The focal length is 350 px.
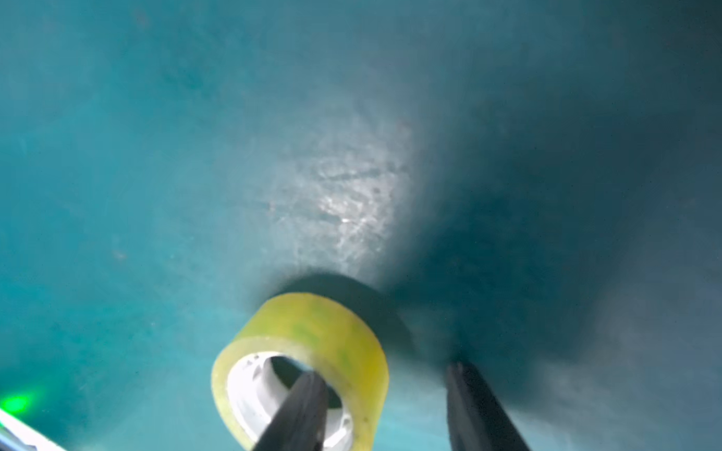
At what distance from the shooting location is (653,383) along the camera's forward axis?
0.081m

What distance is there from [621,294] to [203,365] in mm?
125

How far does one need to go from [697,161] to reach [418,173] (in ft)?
0.176

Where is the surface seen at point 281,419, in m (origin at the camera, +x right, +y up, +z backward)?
(-0.016, -0.038, -0.077)

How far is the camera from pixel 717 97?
0.059 metres

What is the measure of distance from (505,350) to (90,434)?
0.583 feet

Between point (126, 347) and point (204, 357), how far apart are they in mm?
34

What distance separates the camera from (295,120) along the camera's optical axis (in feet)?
0.276

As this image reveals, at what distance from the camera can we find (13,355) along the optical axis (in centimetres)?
15.8

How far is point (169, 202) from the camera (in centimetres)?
10.4

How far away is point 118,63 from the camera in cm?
9.3

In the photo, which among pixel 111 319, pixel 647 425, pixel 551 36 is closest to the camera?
pixel 551 36

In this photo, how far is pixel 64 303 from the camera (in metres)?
0.135

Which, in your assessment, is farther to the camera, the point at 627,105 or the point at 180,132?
the point at 180,132

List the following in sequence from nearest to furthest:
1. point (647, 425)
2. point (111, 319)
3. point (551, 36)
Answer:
point (551, 36) < point (647, 425) < point (111, 319)

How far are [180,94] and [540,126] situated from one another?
0.287 ft

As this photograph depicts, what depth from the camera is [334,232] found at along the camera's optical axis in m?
0.091

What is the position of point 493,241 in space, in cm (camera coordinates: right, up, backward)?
(3.1, -0.3, -8.0)

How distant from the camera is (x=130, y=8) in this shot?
0.285 ft

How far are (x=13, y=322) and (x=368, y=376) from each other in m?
0.154

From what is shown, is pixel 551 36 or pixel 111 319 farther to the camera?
pixel 111 319

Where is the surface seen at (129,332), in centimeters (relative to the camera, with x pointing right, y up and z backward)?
(-8.2, -3.5, -13.0)

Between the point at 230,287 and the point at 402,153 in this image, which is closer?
the point at 402,153
